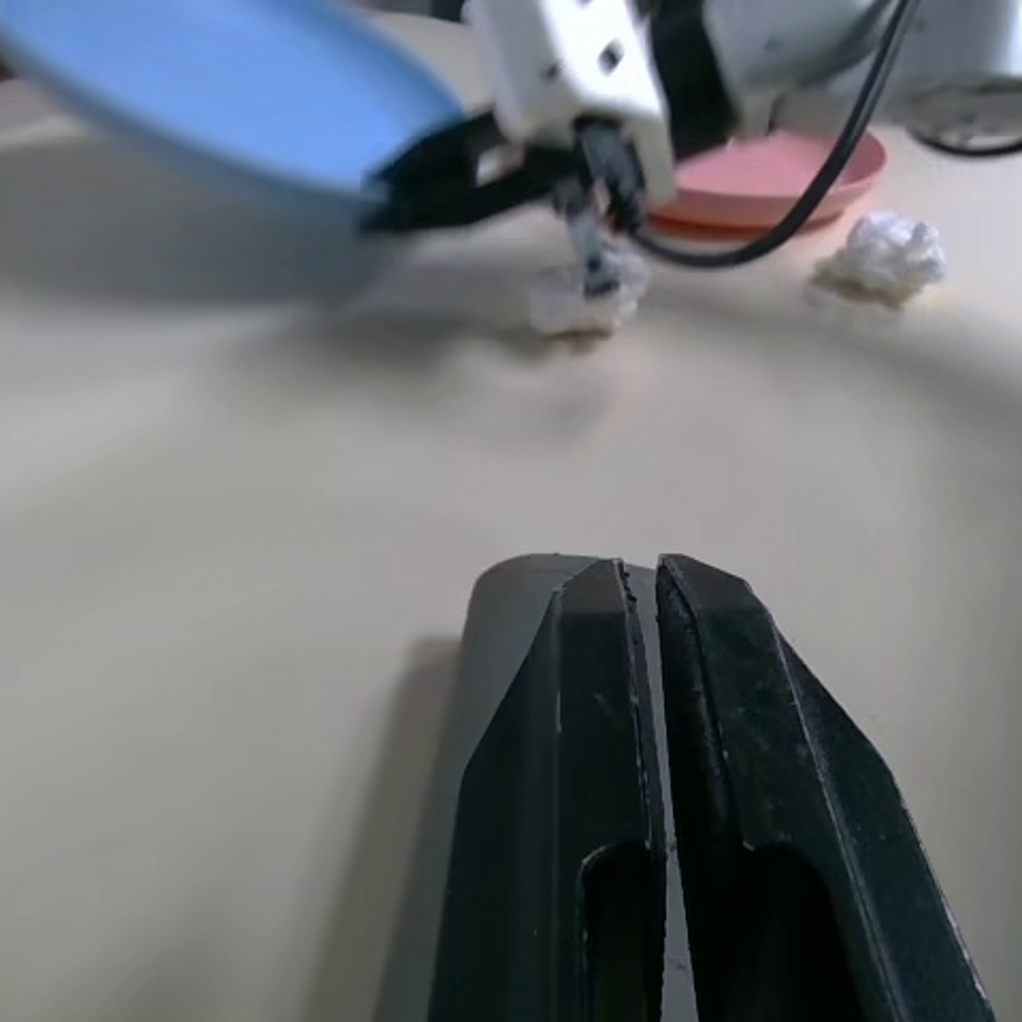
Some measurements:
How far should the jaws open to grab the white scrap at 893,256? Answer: around 4.3 centimetres
